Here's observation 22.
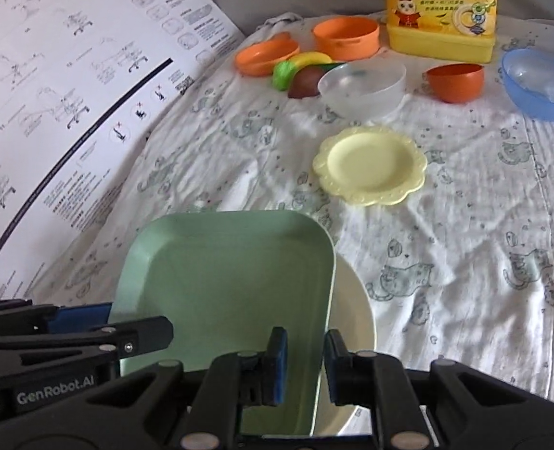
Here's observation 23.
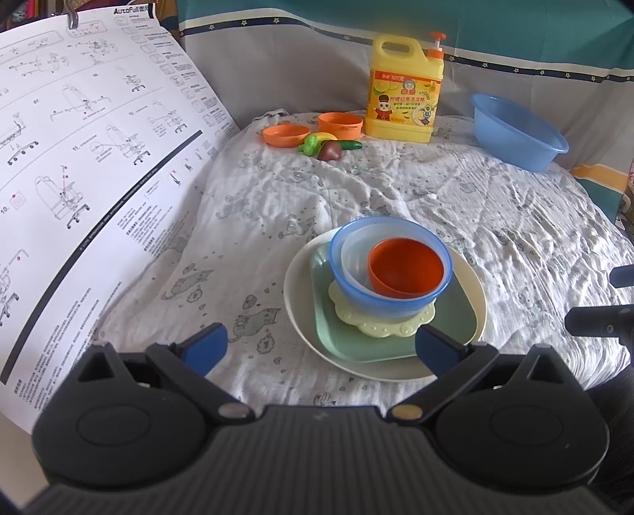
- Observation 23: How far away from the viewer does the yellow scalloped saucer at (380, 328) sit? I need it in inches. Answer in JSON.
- {"result_in": 9.0}
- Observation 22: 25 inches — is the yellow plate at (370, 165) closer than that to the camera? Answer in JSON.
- {"result": true}
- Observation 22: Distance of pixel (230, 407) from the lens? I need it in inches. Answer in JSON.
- {"result_in": 2.6}
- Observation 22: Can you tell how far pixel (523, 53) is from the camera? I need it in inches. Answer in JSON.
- {"result_in": 12.2}
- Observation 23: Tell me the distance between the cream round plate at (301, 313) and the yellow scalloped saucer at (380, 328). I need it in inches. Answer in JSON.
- {"result_in": 2.6}
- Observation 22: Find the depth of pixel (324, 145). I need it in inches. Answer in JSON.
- {"result_in": 12.8}
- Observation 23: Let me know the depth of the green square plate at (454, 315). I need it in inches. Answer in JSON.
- {"result_in": 9.4}
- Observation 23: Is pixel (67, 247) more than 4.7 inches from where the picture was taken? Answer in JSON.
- {"result": true}
